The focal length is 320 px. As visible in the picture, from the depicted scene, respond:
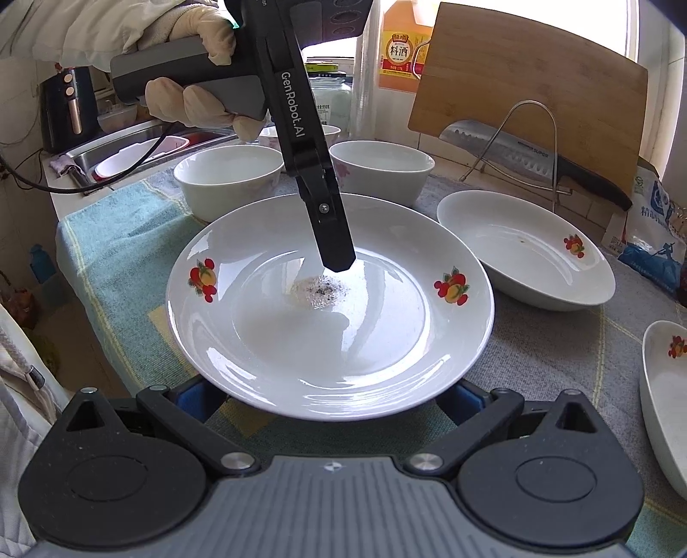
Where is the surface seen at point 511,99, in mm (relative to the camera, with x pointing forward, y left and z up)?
(340, -255, 278)

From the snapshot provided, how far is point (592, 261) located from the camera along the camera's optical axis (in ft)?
0.778

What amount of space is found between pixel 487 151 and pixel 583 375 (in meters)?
0.341

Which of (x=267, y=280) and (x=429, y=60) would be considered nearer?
(x=267, y=280)

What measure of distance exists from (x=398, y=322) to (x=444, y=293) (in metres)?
0.031

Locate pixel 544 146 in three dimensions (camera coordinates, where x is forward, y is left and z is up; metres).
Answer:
(0.332, -0.290, 0.203)

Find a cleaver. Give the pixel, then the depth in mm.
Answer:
(532, 159), 347 mm

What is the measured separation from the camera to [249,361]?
5.36 inches

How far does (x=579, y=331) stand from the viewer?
0.199 metres

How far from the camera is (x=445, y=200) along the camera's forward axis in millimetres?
280

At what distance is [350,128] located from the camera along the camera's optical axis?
53.5 cm

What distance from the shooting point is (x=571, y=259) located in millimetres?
260

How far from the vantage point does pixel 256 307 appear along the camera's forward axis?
166mm

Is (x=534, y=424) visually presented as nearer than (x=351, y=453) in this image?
Yes

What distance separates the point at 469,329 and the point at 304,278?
0.096 m

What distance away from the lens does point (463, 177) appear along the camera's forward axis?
414 mm

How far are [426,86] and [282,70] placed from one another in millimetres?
399

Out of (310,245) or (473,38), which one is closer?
(310,245)

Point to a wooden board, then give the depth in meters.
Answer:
[527,94], 0.325 meters
